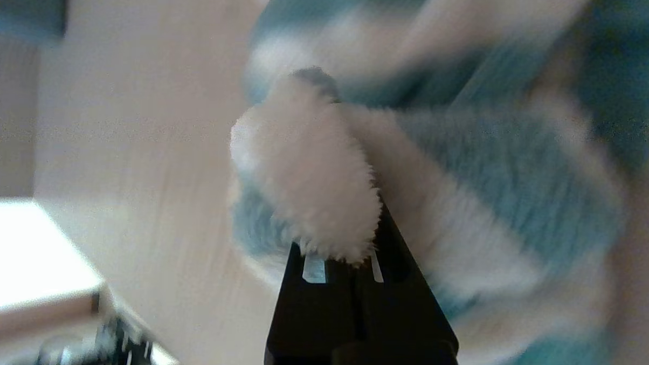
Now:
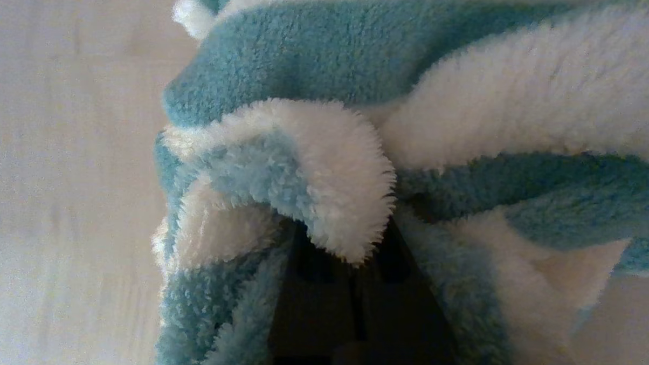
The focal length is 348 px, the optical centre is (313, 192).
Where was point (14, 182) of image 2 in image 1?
[154, 110]
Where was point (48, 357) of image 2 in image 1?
[163, 231]
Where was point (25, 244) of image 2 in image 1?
[156, 153]
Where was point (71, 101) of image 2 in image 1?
[195, 49]
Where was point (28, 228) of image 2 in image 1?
[159, 141]
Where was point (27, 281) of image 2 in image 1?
[156, 178]
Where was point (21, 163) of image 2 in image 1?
[160, 96]
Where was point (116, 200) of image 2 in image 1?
[217, 115]
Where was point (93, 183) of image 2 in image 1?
[203, 105]
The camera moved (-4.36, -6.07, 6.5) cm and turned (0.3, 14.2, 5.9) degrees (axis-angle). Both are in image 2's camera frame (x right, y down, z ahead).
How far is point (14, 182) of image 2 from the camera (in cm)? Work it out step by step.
Match in image 1: (154, 110)
Lens distortion: small
With the camera's turn undone = (154, 110) rotated by (-0.3, -14.2, -5.9) degrees = (25, 123)
Shift in y = 123 - 182 = -59 px
Pixels from centre = 123 - 192 = -69 px
Depth = (focal length · move down - pixels from centre · move ahead) / shift = (348 · (-6.07) - (-69) · 6.5) / (-59) = (-2112.36 - (-448.5)) / (-59) = -1663.86 / (-59) = 28.2 cm
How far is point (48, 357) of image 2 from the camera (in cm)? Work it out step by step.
Match in image 1: (163, 231)
Lens distortion: small
With the camera's turn undone = (163, 231) rotated by (-0.3, -14.2, -5.9) degrees = (52, 262)
Shift in y = 262 - 357 = -95 px
Pixels from centre = 262 - 192 = 70 px
Depth = (focal length · move down - pixels from centre · move ahead) / shift = (348 · (-6.07) - 70 · 6.5) / (-95) = (-2112.36 - 455) / (-95) = -2567.36 / (-95) = 27.0 cm
